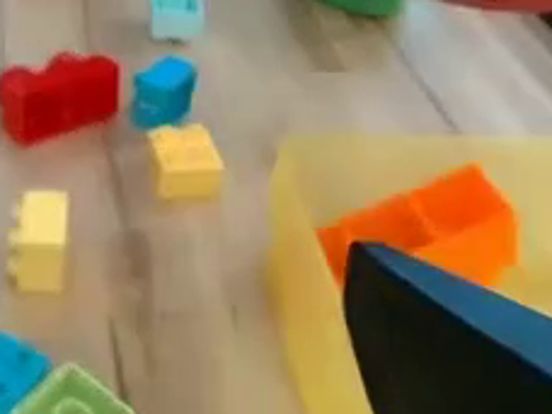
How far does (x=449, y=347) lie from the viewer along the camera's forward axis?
8.9 centimetres

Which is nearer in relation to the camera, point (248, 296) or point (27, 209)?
point (27, 209)

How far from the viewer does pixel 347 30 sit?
0.57 m

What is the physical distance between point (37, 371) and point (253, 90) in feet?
0.84

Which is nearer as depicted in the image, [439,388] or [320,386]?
[439,388]

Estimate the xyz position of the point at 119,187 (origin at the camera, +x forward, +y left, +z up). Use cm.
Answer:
(39.7, 7.9, 1.0)

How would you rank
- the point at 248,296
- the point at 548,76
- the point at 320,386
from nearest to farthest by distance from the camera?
the point at 320,386 < the point at 248,296 < the point at 548,76

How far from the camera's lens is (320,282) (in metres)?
0.30

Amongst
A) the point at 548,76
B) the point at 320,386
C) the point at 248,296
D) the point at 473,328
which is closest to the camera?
the point at 473,328

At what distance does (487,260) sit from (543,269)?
0.233 feet

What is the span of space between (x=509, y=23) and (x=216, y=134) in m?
0.29

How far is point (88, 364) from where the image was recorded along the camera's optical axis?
316mm

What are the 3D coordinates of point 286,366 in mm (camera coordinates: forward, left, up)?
(344, -3, -66)

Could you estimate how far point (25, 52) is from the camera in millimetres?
464

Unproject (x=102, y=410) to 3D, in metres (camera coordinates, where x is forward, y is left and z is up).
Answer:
(0.283, 0.062, -0.073)

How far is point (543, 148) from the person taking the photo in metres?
0.39

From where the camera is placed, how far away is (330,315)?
296 mm

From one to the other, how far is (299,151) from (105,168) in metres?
0.11

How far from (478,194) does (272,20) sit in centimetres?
24.8

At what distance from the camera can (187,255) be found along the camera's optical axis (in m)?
0.38

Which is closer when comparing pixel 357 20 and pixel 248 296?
pixel 248 296

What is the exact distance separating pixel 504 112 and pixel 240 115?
6.90 inches

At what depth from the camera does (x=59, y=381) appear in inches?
11.14
